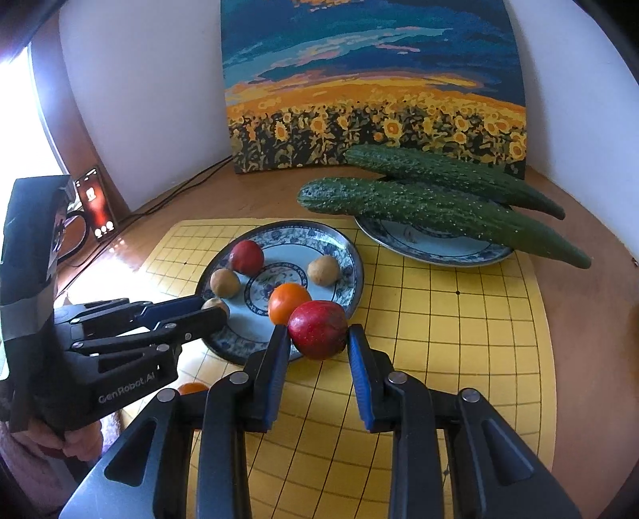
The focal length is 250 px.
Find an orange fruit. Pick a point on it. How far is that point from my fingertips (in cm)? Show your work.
Where the fingertips would meet: pixel (322, 335), depth ≈ 12.9 cm
Orange fruit: pixel (287, 296), depth ≈ 16.1 cm
Ahead = object depth - fingertip depth = 16.1 - 12.9 = 3.2 cm
Right of the fingertips ≈ -2.3 cm
Down from the fingertips ≈ -1.8 cm
Distance = √(ahead² + right² + down²) = √(3.2² + (-2.3)² + (-1.8)²) = 4.3 cm
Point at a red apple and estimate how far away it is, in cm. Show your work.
Location: (318, 327)
Edge pixels: (288, 330), (347, 330)
Size in the image = 347 - 288 = 59 px
Real size ≈ 2.8 cm
Distance from the camera = focal length × real size / size in the image = 250 × 2.8 / 59 = 11.9 cm
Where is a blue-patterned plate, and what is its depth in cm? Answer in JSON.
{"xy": [291, 244], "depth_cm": 23.8}
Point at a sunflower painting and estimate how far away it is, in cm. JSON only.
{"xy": [320, 78], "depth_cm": 28.4}
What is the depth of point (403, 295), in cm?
18.3
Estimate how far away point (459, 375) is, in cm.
13.2
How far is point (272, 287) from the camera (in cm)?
20.6
